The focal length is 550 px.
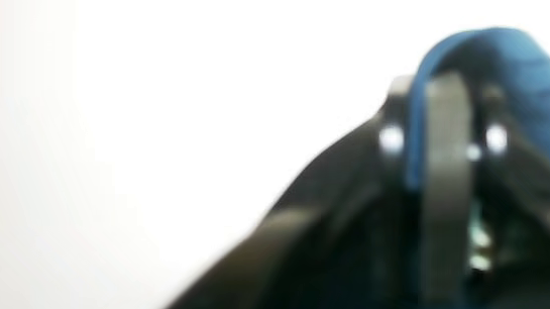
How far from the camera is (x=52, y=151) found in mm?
278

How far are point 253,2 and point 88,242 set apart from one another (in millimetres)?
130

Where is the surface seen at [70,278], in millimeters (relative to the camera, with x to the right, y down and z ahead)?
(-81, 51, 260)

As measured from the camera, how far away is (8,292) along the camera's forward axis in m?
0.264

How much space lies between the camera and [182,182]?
261mm

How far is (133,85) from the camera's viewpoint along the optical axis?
0.916 feet

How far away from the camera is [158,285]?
250 millimetres

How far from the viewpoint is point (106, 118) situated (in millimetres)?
277

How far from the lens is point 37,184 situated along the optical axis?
27.5 centimetres

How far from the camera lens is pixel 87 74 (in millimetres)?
286

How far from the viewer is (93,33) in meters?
0.292

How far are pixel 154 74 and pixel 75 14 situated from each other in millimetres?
52

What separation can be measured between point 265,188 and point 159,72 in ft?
0.252

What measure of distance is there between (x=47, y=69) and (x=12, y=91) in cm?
1.8

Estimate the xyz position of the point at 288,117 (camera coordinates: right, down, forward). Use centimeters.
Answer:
(0.7, -1.7, 25.7)

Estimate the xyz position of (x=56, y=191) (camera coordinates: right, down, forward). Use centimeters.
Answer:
(-9.0, 1.6, 27.2)
